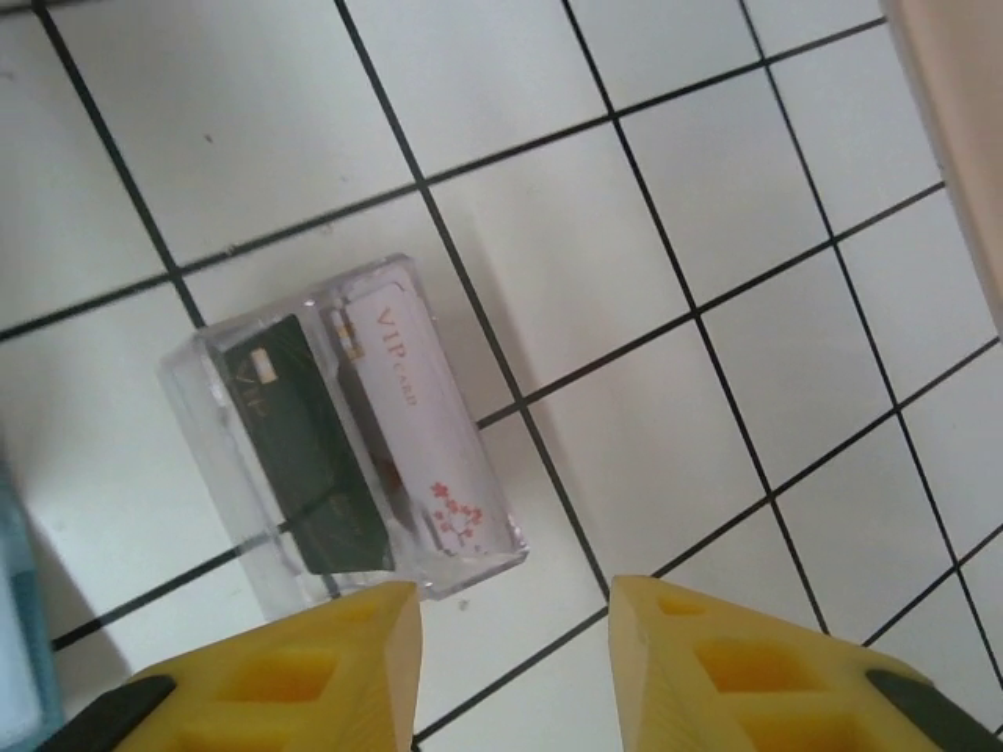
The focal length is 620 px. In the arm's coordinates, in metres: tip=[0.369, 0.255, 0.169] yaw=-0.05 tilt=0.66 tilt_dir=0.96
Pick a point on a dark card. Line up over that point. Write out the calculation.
Dark card: at (273, 379)
Going straight down, the gripper lands at: (383, 522)
Offset right in the picture ≈ -0.032 m
Offset up in the picture ≈ 0.045 m
Picture right, in the arm's axes = (cos(yaw), sin(yaw)) = (cos(-0.05), sin(-0.05)) = (0.999, -0.050)
Picture up, in the arm's axes = (-sin(yaw), cos(yaw)) = (0.050, 0.999)
Move = offset right × picture right + offset up × picture up = -0.032 × (0.999, -0.050) + 0.045 × (0.050, 0.999) = (-0.030, 0.047) m
Goal = tip + move = (0.369, 0.255) + (-0.030, 0.047) = (0.339, 0.302) m
Distance to move = √((-0.030)² + 0.047²) = 0.056 m
Lined up already (within 0.02 m)? 0.056 ≥ 0.02, so no
